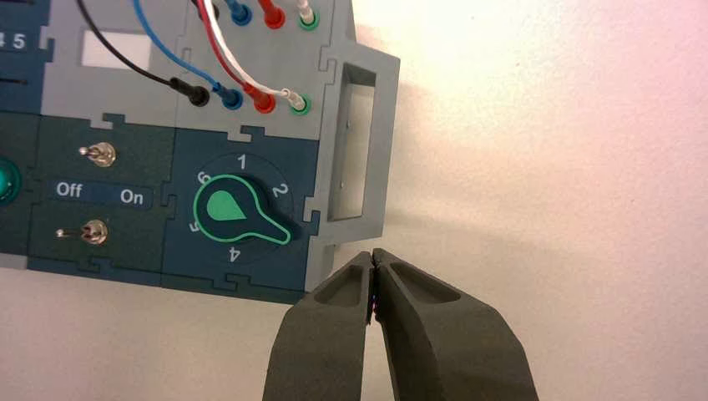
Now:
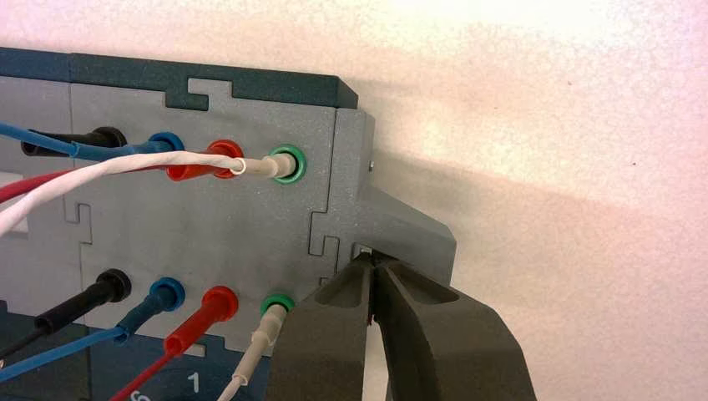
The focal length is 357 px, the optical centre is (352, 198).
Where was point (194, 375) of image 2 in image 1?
[242, 156]
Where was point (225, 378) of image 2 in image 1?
[264, 158]
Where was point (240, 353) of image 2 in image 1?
[276, 137]
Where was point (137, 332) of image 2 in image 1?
[208, 128]
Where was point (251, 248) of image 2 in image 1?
[286, 68]
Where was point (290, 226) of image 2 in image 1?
[308, 54]
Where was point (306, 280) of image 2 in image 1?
[317, 85]
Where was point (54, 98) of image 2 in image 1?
out of view
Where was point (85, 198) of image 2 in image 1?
[189, 44]
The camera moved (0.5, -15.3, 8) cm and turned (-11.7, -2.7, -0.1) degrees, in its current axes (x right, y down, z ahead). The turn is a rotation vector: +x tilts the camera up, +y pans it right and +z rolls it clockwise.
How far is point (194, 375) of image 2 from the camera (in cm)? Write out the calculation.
Same point in image 1: (242, 156)
Lens distortion: small
Without the rotation = (242, 156) rotated by (11.7, 2.7, 0.1) degrees = (256, 80)
Parallax in y = 80 - 375 = -295 px
Pixels from centre = 80 - 198 = -118 px
Depth = (focal length * move down - pixels from centre * move ahead) / parallax = (357 * (-15.3) - (-118) * 8) / (-295) = (-5462.1 - (-944)) / (-295) = -4518.1 / (-295) = 15.3 cm
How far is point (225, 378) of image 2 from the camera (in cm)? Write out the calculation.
Same point in image 1: (264, 158)
Lens distortion: small
Without the rotation = (264, 158) rotated by (11.7, 2.7, 0.1) degrees = (278, 82)
Parallax in y = 82 - 378 = -296 px
Pixels from centre = 82 - 198 = -116 px
Depth = (focal length * move down - pixels from centre * move ahead) / parallax = (357 * (-15.3) - (-116) * 8) / (-296) = (-5462.1 - (-928)) / (-296) = -4534.1 / (-296) = 15.3 cm
